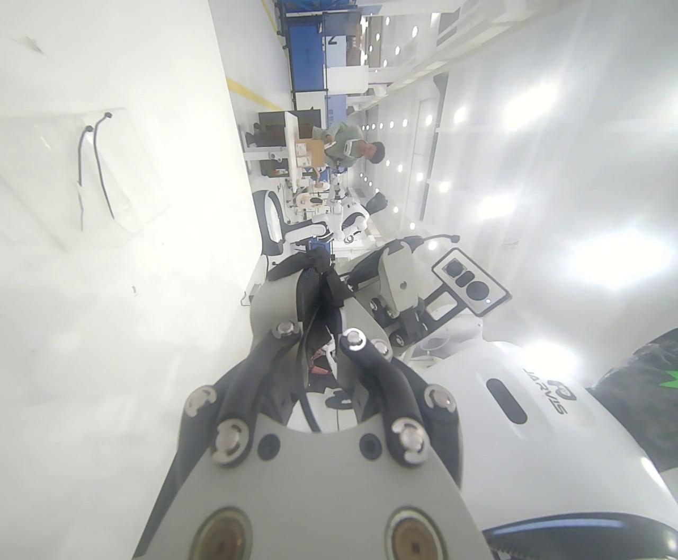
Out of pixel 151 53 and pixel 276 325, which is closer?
pixel 276 325

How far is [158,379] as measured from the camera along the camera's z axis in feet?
0.94

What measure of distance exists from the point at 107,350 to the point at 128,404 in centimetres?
6.5

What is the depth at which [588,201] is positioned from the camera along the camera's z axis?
3094mm

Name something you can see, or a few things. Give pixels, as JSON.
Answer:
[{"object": "clear plastic sheet", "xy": [132, 206]}]

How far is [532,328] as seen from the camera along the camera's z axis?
392.2 centimetres

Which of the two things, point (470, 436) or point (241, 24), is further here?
point (241, 24)

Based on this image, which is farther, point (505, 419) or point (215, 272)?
point (215, 272)

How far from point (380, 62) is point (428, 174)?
2.88m

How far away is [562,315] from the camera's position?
11.522ft

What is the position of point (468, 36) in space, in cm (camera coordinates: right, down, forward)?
(238.8, -403.5, 395.5)

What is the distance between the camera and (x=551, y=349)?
368.6cm

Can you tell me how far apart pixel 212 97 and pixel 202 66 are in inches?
1.91

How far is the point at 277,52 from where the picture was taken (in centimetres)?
445.5

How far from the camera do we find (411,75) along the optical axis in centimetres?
537.3

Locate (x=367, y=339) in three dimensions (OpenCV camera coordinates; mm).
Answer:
(16, 23, 89)

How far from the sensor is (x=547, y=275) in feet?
11.91

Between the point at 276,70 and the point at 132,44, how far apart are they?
208.69 inches
